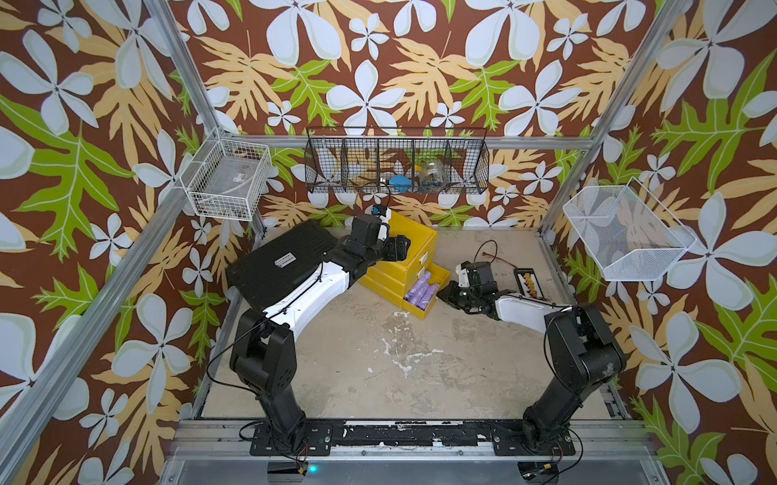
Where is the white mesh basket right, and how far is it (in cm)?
(631, 236), 81.9 cm
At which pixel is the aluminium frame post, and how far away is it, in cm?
(640, 68), 78.1 cm
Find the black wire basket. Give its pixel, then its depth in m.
(379, 160), 0.991 m
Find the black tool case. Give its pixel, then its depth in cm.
(268, 268), 100.7 cm
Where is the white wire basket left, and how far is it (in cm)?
(226, 179), 87.1 cm
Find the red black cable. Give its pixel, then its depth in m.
(484, 254), 1.149 m
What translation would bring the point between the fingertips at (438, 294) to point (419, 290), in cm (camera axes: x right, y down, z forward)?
-6.3, -1.2, 0.9
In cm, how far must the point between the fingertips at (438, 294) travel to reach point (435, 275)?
8.6
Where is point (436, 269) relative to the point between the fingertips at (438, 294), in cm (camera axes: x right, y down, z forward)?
0.5, -8.1, 6.0
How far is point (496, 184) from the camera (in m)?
1.109
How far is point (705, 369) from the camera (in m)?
0.629
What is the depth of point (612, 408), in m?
0.827
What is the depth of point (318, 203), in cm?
117.6
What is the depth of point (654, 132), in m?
0.752
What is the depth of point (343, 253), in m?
0.657
